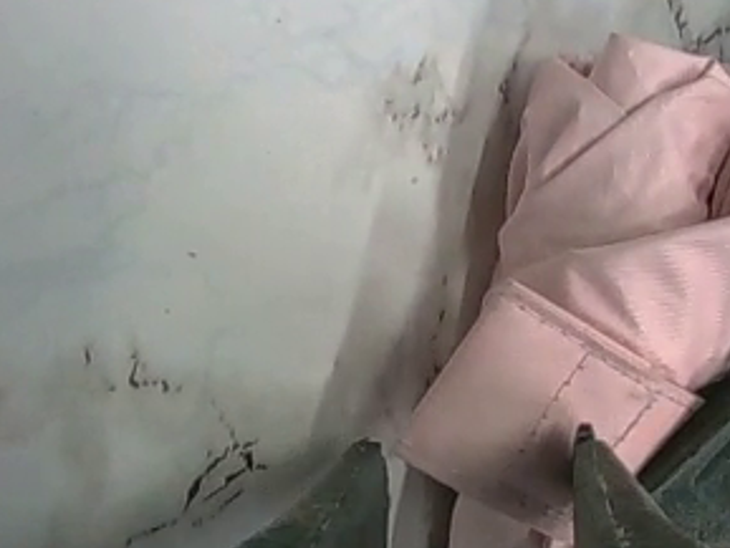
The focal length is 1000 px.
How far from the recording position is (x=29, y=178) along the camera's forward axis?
0.389ft

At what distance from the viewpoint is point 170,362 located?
13.4 centimetres

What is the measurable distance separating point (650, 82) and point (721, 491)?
0.207 feet

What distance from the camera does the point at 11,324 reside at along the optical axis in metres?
0.121

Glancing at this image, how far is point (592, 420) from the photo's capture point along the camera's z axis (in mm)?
144

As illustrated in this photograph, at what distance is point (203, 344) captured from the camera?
13.7 centimetres

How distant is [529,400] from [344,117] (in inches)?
1.91

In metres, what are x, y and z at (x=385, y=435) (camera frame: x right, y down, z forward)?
(0.004, 0.026, 0.161)

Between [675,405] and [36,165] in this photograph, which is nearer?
[36,165]

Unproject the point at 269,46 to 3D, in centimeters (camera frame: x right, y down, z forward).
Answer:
(-1.2, -2.9, 13.3)

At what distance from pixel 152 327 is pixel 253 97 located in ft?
0.106

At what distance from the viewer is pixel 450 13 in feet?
0.494

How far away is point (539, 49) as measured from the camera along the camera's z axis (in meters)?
0.163

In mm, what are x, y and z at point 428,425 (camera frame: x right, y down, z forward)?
(10, 23, 148)

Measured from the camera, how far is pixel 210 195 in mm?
133

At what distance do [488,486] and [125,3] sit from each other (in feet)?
0.269

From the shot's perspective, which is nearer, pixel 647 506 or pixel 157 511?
pixel 647 506

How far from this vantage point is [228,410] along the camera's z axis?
142 millimetres

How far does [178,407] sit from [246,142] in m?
0.036

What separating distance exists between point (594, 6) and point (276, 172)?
0.223ft
